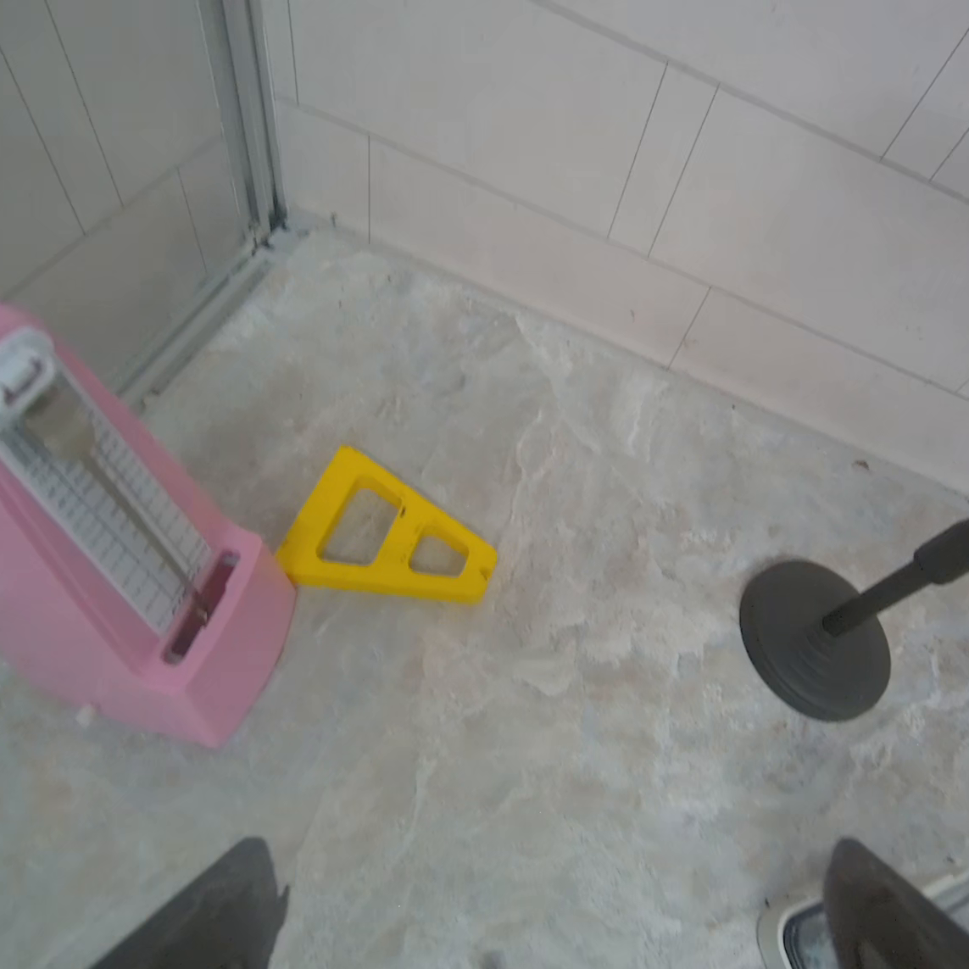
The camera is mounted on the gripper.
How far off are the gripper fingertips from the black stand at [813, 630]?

35.5 cm

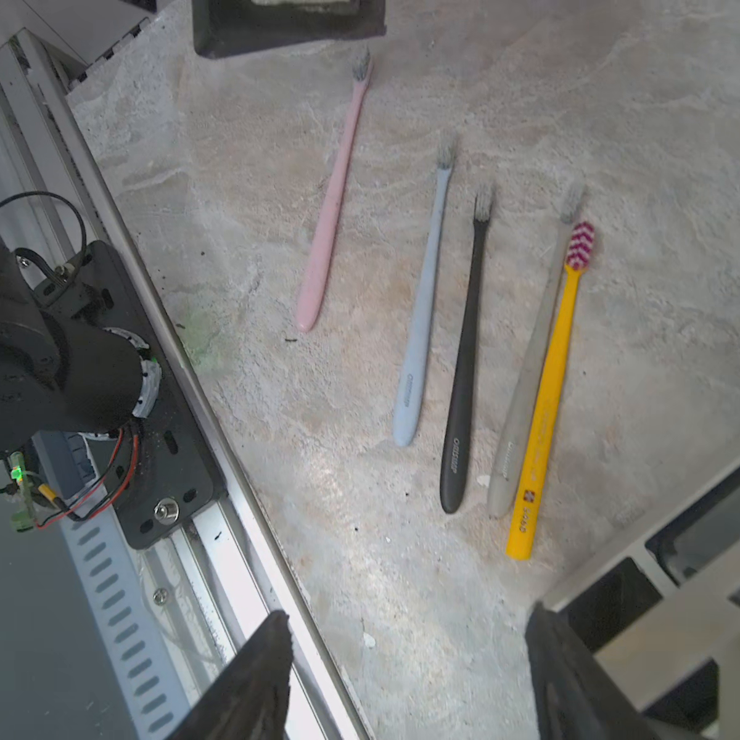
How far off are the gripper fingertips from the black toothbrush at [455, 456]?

14.9 cm

